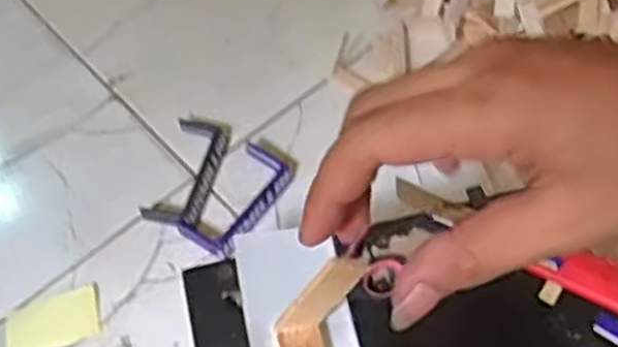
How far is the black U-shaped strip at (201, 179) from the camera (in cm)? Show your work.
Opposite edges: (208, 119), (167, 225)
True size ≈ 10.8 cm
Size in pixels = sqrt((208 - 167)^2 + (225 - 119)^2) = 114 px
Focal length ≈ 770 px
Depth = focal length * true size / size in pixels = 770 * 10.8 / 114 = 72.9 cm
